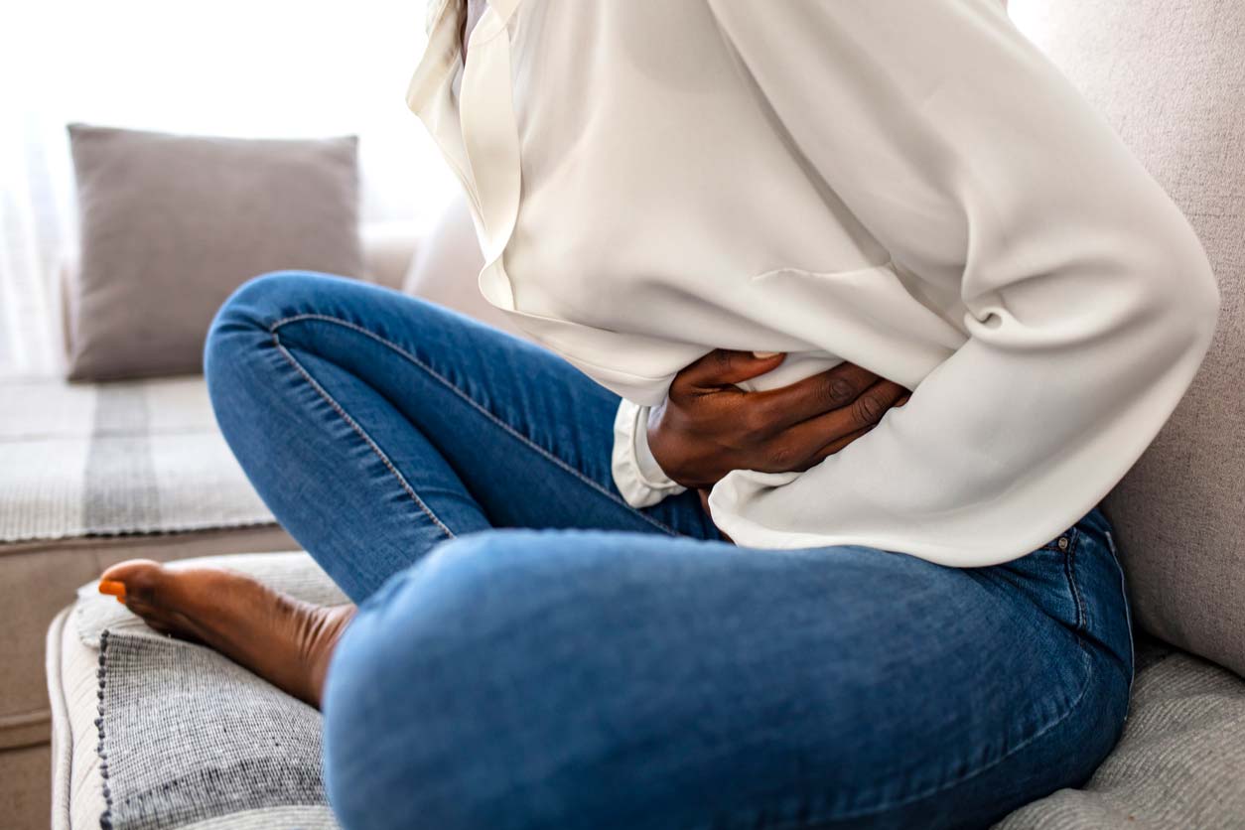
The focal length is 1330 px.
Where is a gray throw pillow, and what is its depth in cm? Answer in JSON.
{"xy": [196, 235], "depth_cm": 190.1}
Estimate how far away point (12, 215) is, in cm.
220.7
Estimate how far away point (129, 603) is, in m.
1.127
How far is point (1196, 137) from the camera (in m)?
0.922
